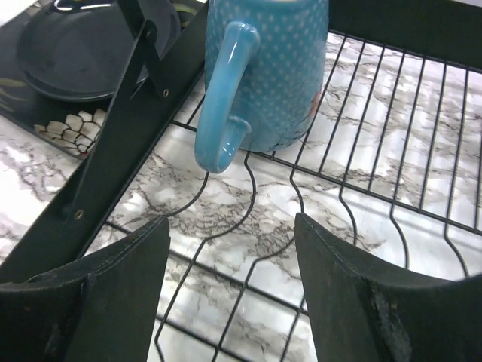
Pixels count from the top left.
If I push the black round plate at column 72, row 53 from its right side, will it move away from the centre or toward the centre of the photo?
away from the centre
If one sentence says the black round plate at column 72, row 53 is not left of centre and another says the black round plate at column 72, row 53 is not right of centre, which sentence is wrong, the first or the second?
the first
